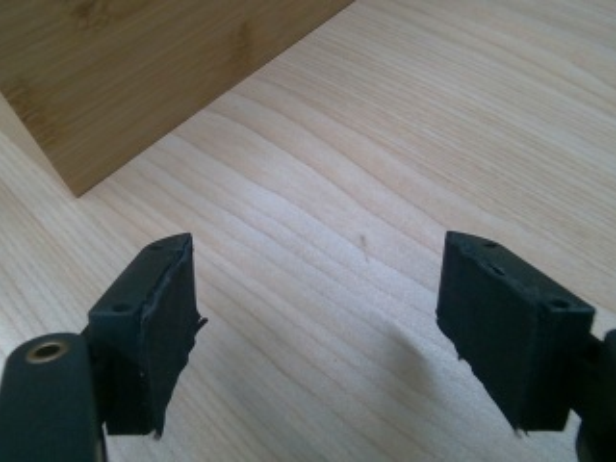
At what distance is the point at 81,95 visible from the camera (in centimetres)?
11.9

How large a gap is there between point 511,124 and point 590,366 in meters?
0.123

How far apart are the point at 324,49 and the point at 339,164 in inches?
2.67

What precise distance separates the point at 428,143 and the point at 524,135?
0.037 meters

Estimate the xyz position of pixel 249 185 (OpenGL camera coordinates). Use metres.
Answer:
(-0.021, 0.016, -0.144)

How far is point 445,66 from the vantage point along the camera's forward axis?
0.599ft

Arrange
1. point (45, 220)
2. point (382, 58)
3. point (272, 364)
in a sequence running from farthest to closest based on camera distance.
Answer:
1. point (382, 58)
2. point (45, 220)
3. point (272, 364)

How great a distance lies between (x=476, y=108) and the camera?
169 millimetres

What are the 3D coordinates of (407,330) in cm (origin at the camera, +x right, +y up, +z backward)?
(2.8, -2.8, -11.9)

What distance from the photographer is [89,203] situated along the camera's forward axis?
0.453ft

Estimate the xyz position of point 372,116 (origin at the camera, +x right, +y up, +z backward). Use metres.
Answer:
(0.025, 0.045, -0.165)

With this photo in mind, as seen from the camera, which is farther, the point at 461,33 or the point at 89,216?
the point at 461,33

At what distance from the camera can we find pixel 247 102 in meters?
0.167

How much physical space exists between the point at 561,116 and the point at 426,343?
0.112 metres

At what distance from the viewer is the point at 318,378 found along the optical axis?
111 millimetres

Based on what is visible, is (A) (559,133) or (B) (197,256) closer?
(B) (197,256)

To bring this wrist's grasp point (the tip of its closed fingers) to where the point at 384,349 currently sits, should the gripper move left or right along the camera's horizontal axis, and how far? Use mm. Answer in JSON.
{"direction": "right", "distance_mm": 19}

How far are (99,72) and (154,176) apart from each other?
0.038 meters

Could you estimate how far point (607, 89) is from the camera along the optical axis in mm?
178

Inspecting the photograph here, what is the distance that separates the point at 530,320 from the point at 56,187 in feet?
0.478

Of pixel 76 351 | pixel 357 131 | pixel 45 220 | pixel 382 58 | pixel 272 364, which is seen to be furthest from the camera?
pixel 382 58

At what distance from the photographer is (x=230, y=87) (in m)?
0.170

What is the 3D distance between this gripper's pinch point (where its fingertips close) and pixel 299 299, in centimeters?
1.7

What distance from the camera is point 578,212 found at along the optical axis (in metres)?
0.144

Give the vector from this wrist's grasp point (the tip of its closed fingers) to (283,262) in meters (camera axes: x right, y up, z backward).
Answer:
(-0.009, -0.003, -0.016)

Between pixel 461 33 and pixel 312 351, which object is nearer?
pixel 312 351

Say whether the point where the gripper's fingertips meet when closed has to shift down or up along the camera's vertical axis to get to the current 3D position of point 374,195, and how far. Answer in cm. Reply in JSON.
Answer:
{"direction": "up", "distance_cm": 1.9}
